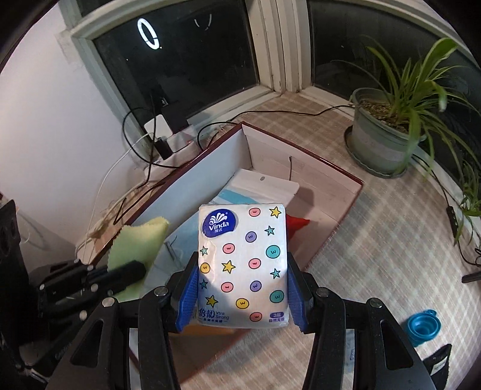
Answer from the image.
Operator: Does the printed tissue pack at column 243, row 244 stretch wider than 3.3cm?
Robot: yes
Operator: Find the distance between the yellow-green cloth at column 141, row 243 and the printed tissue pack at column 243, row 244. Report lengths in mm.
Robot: 90mm
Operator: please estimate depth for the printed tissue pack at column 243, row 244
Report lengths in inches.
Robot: 3.9in
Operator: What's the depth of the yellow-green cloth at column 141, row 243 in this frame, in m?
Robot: 0.135m
